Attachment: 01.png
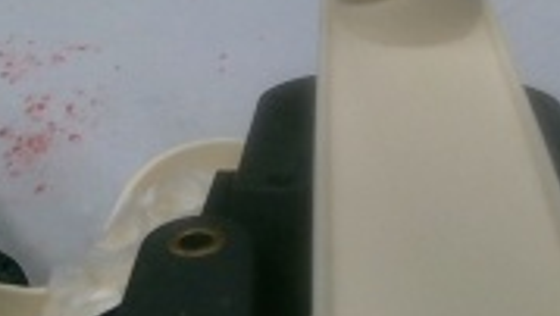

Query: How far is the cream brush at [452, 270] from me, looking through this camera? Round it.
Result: 7 cm
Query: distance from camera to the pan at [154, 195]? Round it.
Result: 24 cm
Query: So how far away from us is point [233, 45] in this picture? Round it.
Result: 35 cm
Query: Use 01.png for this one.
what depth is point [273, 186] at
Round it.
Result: 8 cm
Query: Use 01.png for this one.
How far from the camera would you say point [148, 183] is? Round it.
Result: 24 cm
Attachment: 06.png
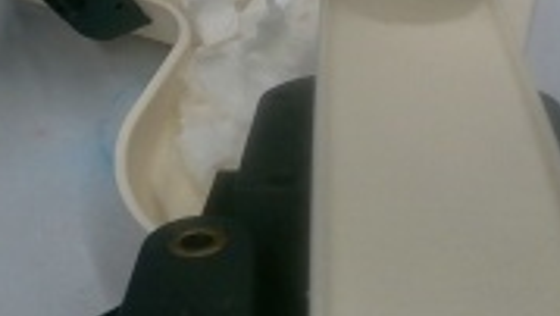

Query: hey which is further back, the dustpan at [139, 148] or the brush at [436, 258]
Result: the dustpan
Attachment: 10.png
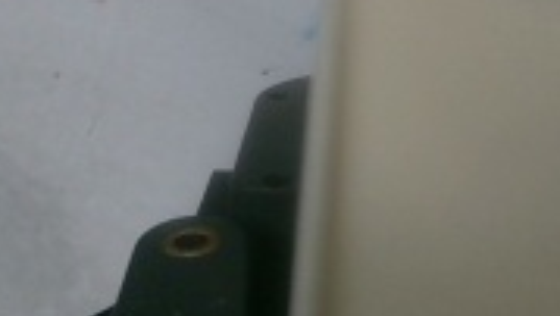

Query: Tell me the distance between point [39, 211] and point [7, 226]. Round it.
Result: 1 cm
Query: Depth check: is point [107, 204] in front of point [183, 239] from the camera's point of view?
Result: no
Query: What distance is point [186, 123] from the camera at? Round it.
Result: 23 cm
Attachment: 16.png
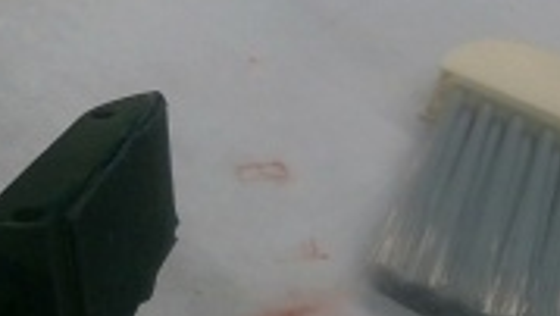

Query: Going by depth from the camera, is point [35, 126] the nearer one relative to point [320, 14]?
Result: yes
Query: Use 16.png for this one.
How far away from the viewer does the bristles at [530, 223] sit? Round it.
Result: 18 cm
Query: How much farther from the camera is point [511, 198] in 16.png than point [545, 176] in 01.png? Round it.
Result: 10 cm
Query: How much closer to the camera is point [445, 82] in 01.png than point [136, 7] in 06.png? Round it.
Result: 13 cm
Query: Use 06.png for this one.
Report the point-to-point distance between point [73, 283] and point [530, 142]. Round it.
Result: 14 cm
